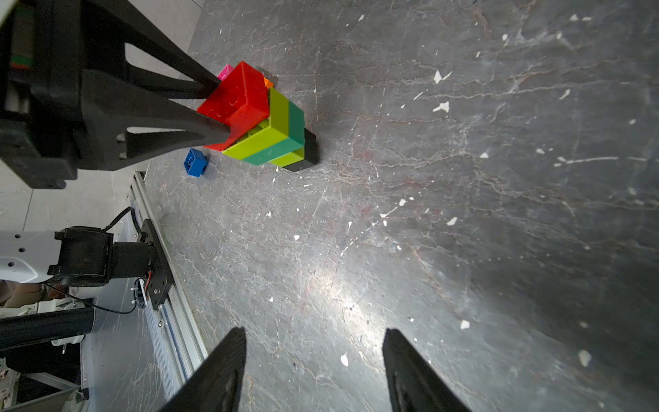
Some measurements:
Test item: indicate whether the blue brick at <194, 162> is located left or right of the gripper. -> Left
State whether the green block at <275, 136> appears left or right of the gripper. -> Left
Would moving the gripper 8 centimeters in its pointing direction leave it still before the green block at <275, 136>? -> Yes
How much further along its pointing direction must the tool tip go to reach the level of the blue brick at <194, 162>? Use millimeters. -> 303 millimeters
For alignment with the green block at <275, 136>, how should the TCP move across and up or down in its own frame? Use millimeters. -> Left: 35 millimeters, up: 53 millimeters
